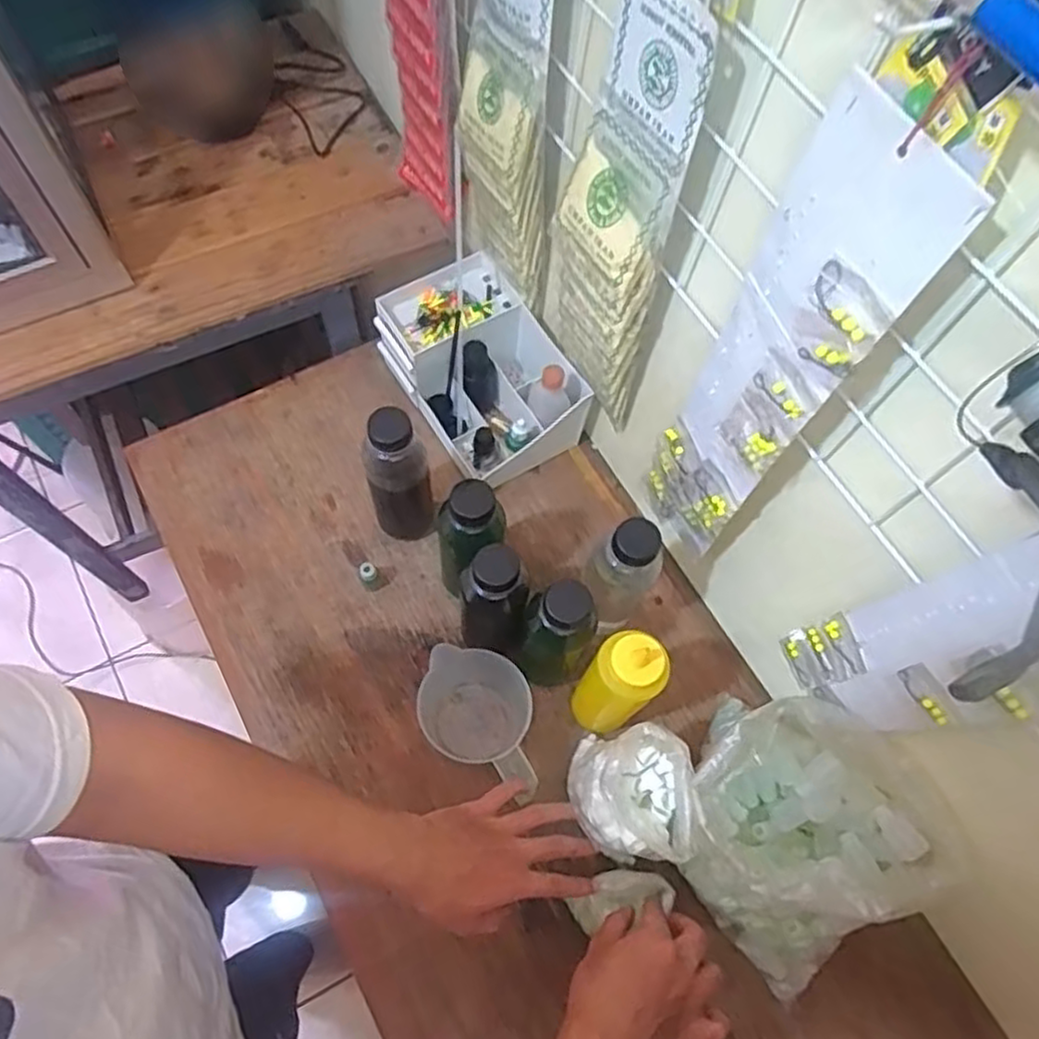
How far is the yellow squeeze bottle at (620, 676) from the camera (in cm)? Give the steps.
Edge pixels: (576, 722), (659, 640)
Physical size ≈ 10.7 cm
Apparent size = √((659 - 576)² + (722 - 640)²) = 117 px
Focal length ≈ 700 px
Distance = focal length · physical size / apparent size = 700 · 10.7 / 117 = 64.0 cm
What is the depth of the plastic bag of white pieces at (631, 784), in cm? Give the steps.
Edge pixels: (631, 726), (631, 863)
Physical size ≈ 12.5 cm
Apparent size = 863 - 726 = 137 px
Distance = focal length · physical size / apparent size = 700 · 12.5 / 137 = 63.9 cm
